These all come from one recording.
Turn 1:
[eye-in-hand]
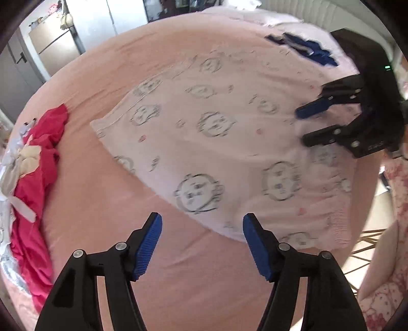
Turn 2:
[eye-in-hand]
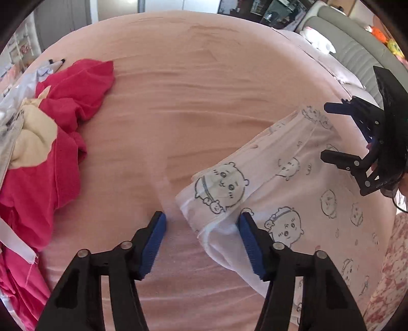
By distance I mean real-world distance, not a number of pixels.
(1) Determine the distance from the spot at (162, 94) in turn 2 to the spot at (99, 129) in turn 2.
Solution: 10.1 centimetres
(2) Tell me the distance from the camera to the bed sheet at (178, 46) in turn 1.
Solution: 33.2 centimetres
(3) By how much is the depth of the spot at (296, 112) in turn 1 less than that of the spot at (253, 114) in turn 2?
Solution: 3.9 centimetres
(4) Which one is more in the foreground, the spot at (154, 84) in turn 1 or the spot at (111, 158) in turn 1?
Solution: the spot at (111, 158) in turn 1
